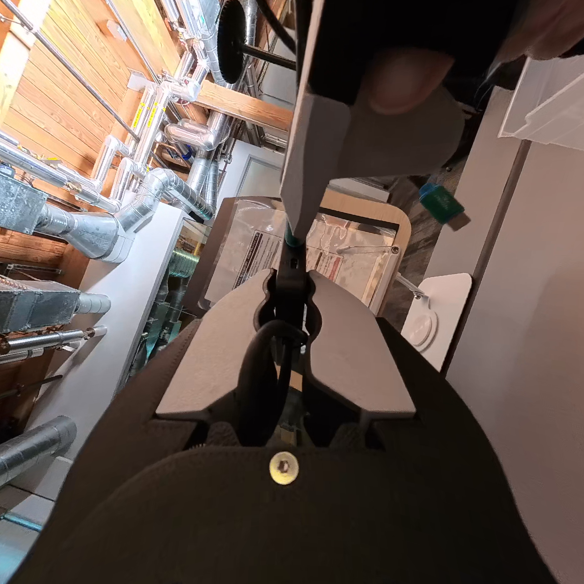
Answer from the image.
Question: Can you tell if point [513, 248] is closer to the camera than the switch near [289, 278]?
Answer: nope

